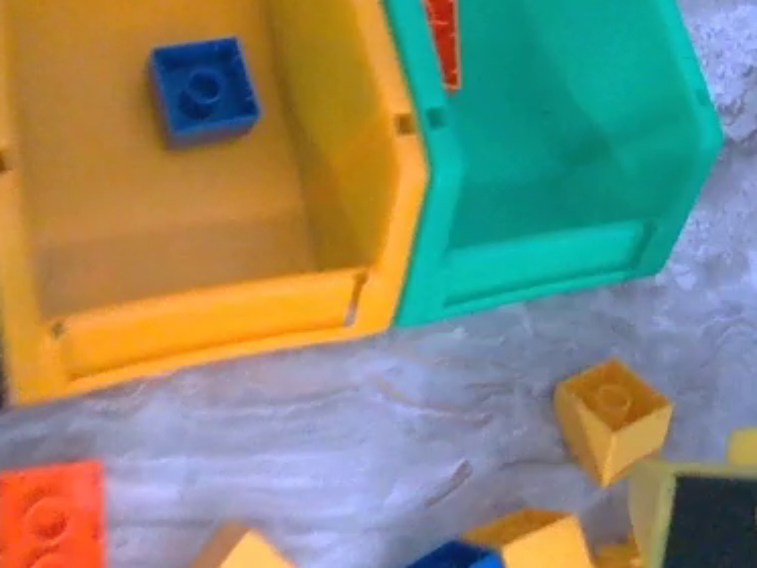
> What's the distance to the yellow brick located at (542,550) from the camera position in centimetres?
26.6 cm
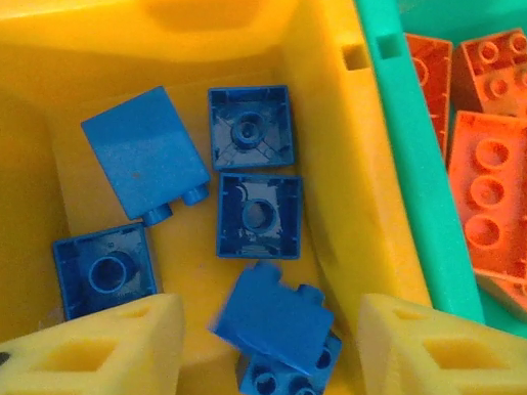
> What's the distance to the blue lego located at (142,146) from the camera position in centimetres?
14.1 cm
